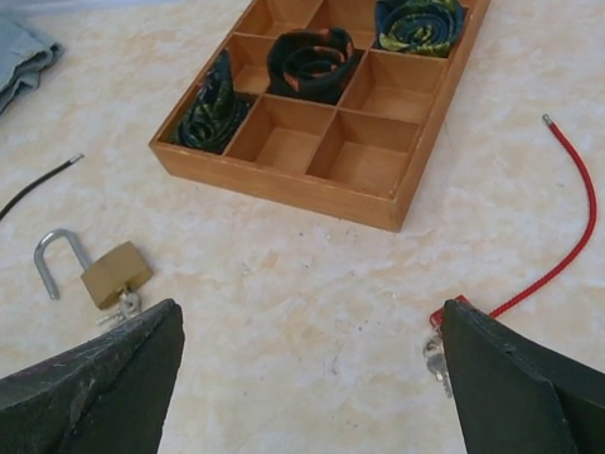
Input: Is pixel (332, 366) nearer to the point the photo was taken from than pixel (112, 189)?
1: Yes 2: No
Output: 1
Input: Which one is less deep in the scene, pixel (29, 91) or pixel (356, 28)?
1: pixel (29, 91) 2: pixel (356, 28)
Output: 2
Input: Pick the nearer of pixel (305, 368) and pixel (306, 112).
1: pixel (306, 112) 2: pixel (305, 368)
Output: 2
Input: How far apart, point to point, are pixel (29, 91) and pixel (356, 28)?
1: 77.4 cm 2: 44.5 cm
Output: 2
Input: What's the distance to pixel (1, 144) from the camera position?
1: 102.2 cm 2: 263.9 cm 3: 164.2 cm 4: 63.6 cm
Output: 4
